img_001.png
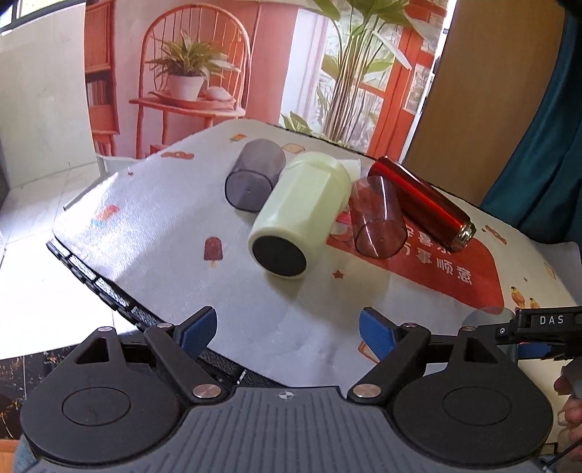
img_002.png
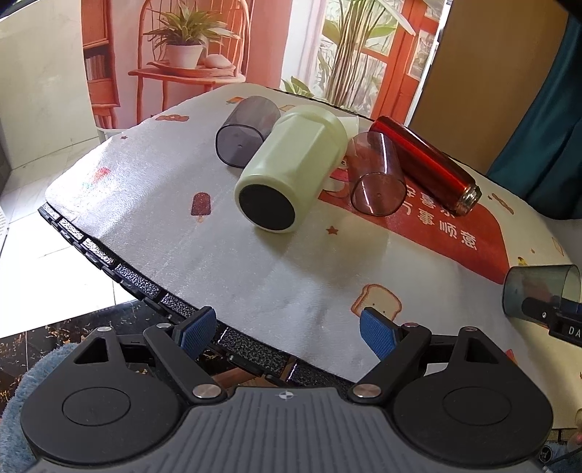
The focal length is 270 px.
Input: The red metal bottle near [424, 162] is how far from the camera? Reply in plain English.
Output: I'd estimate 0.344m.
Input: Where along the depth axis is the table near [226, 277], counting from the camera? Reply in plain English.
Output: Its depth is about 0.227m.
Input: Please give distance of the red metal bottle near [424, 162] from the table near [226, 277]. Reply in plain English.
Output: It comes to 0.311m.
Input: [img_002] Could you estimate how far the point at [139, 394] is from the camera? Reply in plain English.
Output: 0.054m or so.
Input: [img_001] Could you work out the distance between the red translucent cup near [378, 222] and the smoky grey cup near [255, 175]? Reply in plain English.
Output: It's about 0.151m.
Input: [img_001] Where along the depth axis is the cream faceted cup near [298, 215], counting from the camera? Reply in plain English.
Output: The cream faceted cup near [298, 215] sits about 0.245m away.
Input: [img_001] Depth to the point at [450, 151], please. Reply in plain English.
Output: I'd estimate 0.590m.
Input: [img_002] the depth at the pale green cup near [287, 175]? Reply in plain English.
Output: Its depth is about 0.218m.
